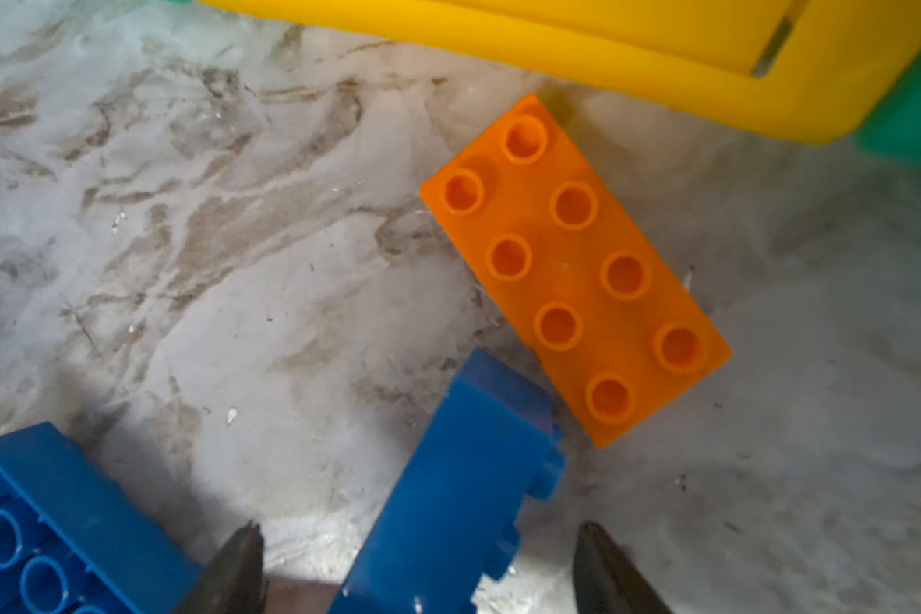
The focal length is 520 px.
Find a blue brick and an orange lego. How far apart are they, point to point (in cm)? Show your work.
Blue brick: pixel (442, 538), depth ≈ 9.2 cm
Orange lego: pixel (588, 294), depth ≈ 10.8 cm
Gap across the image ≈ 5.0 cm
Depth gap = 10.8 - 9.2 = 1.6 cm
Distance = √(gap across the image² + depth gap²) = √(5.0² + 1.6²) = 5.2 cm
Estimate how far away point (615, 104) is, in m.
0.117
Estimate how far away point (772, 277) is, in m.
0.108
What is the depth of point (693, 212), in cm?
11.2
